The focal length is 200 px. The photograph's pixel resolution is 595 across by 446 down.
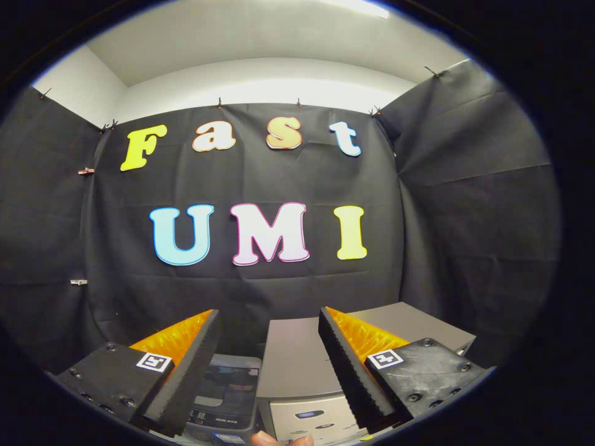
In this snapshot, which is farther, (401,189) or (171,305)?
(401,189)

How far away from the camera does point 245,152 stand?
2.790ft

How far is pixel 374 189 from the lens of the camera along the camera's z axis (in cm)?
93.7

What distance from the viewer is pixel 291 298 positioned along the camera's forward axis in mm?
800

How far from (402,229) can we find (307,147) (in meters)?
0.659

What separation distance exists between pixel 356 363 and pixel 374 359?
0.40 inches

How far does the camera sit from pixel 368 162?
95.0 cm

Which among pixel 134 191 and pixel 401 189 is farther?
pixel 401 189

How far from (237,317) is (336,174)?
0.846 meters

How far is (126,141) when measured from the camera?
2.502ft

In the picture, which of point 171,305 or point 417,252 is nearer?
point 171,305

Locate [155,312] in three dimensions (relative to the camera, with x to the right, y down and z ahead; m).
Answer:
(-0.641, 0.475, 0.678)

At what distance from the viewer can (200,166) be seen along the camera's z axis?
811mm

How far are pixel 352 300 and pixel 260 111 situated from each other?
3.761ft

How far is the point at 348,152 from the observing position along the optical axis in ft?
3.071

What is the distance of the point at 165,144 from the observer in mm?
799

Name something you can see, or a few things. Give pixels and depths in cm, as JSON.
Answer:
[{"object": "washer", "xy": [297, 371], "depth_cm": 23.9}]

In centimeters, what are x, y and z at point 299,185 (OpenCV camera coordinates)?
(1.2, -18.7, 87.0)
